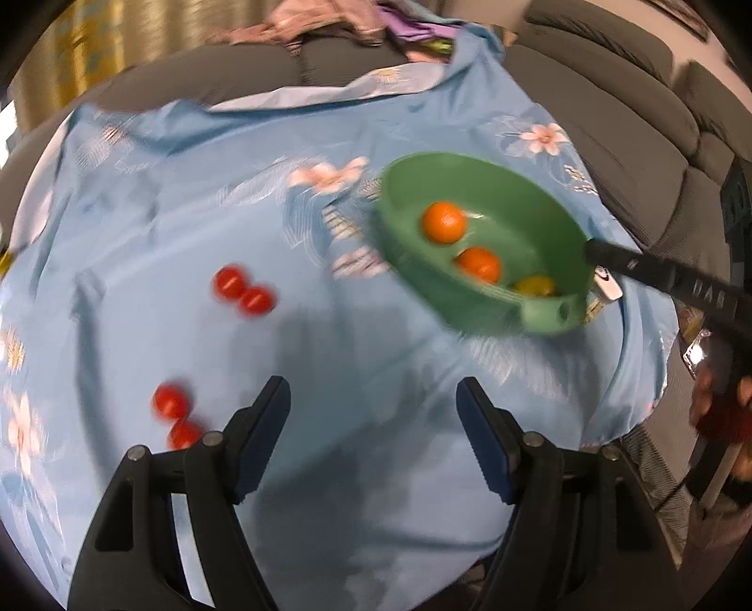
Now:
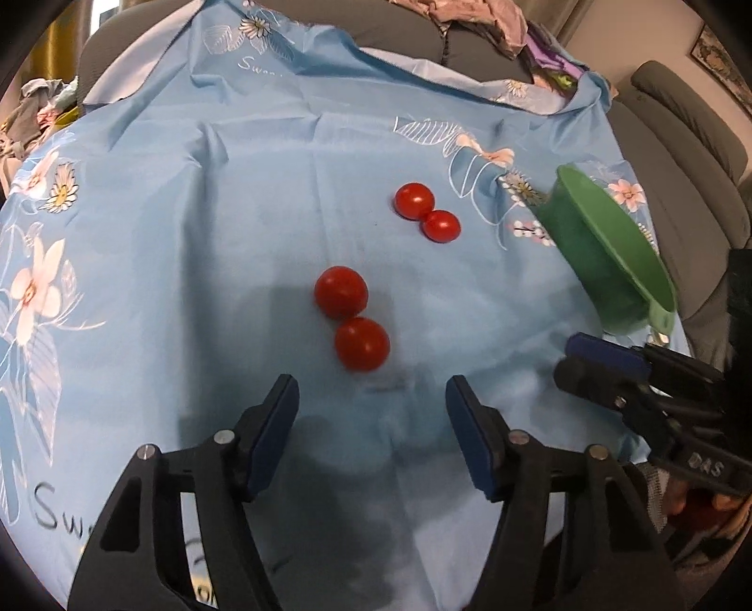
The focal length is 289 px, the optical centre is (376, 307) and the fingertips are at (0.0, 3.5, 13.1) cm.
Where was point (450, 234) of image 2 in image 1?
[266, 305]
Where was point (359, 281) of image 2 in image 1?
[179, 389]
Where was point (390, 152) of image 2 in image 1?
[217, 232]
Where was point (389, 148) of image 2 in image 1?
[217, 226]
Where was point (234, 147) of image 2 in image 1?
[105, 281]
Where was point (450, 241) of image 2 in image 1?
[270, 311]
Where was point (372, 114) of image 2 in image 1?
[205, 193]
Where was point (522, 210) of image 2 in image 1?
[345, 242]
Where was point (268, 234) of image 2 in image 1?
[130, 359]
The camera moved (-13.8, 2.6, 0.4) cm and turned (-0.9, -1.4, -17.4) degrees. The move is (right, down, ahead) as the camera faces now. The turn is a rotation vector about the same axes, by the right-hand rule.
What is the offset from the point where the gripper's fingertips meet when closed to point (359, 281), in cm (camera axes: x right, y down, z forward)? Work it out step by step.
Match in image 1: (179, 389)
Lens distortion: too large to triangulate
Depth by eye: about 15.6 cm
Right of the camera = (x - centre x) * depth / focal length = (359 - 376) * 15.6 / 289 = -0.9 cm
Down from the camera = (y - centre y) * depth / focal length = (281 - 307) * 15.6 / 289 = -1.4 cm
Offset = (right, down, depth) - fingertips = (-0.9, -1.4, 15.6) - (0.0, 3.5, 13.1) = (-0.9, -4.9, 2.5) cm
Between the fingers? no
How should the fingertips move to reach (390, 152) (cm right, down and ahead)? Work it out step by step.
Match in image 1: (217, 232)
Lens distortion: too large to triangulate
Depth by eye: about 26.3 cm
Right of the camera: about 1.4 cm
Down from the camera: about -15.7 cm
Offset = (right, down, depth) - fingertips = (1.4, -15.7, 26.3) - (0.0, 3.5, 13.1) = (1.4, -19.2, 13.2) cm
Between the fingers? no
